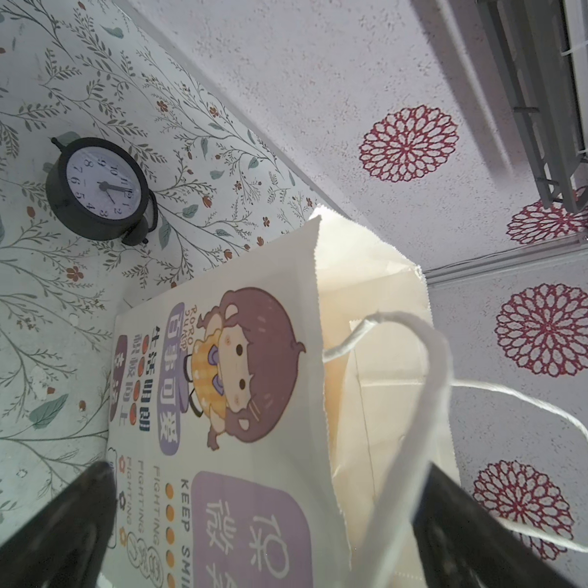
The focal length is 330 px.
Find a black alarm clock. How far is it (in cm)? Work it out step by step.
Location: (99, 194)
Edges: (96, 240), (109, 141)
Size in pixels = sqrt((109 - 96)^2 + (240 - 141)^2) = 100 px
True size: about 9.5 cm
Distance from the camera = focal length * true size / size in pixels = 330 * 9.5 / 100 = 31.4 cm
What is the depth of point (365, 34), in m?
0.461
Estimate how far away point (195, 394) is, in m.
0.193
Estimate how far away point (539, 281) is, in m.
0.797
